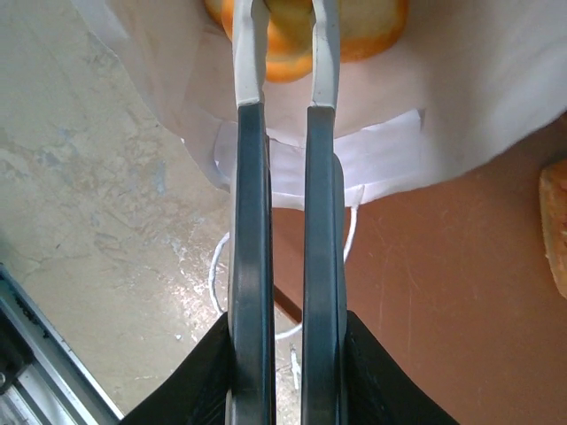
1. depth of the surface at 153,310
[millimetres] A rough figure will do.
325 millimetres
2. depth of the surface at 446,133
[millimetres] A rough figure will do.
178 millimetres
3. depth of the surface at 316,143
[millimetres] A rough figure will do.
93 millimetres
